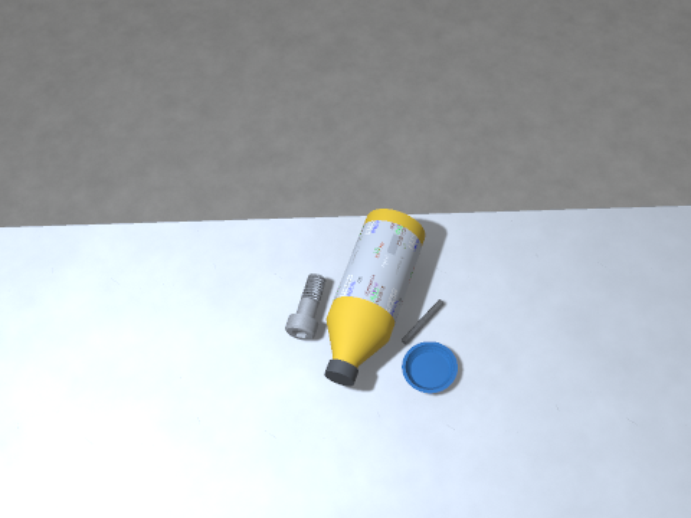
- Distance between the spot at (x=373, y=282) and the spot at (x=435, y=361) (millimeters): 103
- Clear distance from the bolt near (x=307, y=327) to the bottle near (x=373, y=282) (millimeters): 13
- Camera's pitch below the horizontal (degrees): 59
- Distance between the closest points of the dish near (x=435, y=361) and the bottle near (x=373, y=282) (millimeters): 22
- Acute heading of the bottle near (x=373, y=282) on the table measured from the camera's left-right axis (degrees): 71
